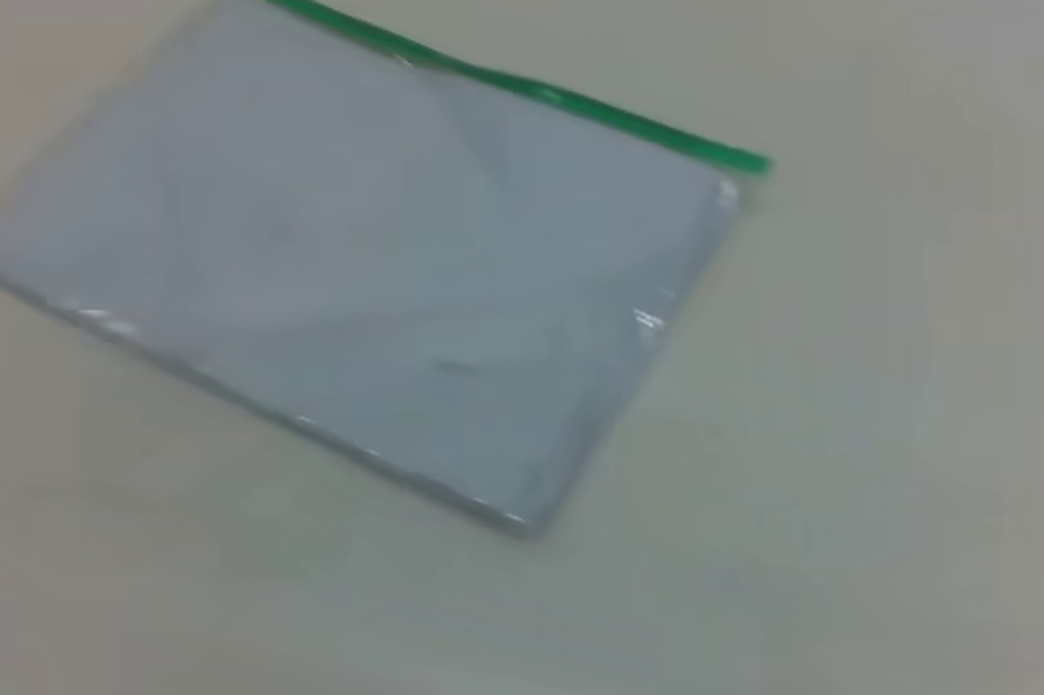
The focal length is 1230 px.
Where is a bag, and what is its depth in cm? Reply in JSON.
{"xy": [374, 258], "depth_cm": 58.6}
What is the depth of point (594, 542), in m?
0.513
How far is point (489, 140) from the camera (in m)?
0.626
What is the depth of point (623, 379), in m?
0.555
